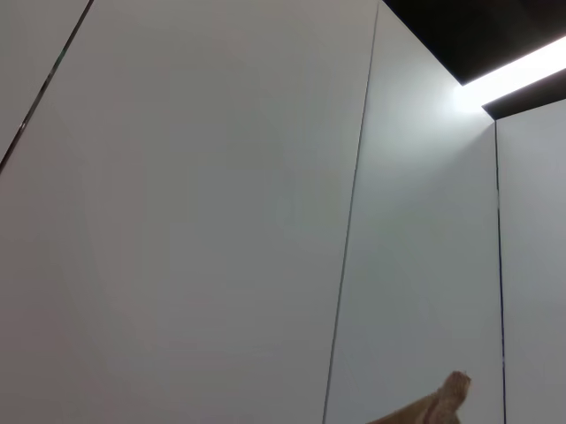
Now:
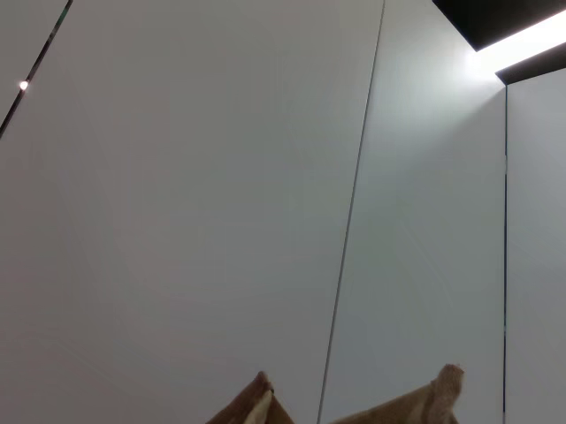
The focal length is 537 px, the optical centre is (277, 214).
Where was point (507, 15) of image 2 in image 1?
[492, 50]
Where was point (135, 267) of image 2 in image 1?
[129, 314]
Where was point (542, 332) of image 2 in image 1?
[542, 368]
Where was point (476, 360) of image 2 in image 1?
[476, 399]
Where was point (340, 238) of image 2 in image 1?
[336, 277]
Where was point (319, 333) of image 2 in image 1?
[317, 376]
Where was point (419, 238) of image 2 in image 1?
[415, 275]
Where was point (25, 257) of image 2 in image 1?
[16, 308]
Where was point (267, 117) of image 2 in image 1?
[261, 158]
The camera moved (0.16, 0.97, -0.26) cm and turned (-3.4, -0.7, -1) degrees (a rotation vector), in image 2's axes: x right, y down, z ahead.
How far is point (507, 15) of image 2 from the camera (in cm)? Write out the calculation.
Match in image 1: (492, 50)
Lens distortion: small
Corrected for the turn = (492, 50) rotated by (3.4, 0.7, 1) degrees = (507, 18)
Shift in y = 18 − 15 = 3 px, too small to triangulate
Estimated depth ≈ 221.8 cm
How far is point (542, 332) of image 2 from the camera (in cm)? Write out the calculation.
Match in image 1: (542, 368)
Lens distortion: small
Corrected for the turn = (542, 368) rotated by (3.4, 0.7, 1) degrees = (544, 339)
Shift in y = 339 − 332 = 7 px, too small to triangulate
Estimated depth ≈ 85.9 cm
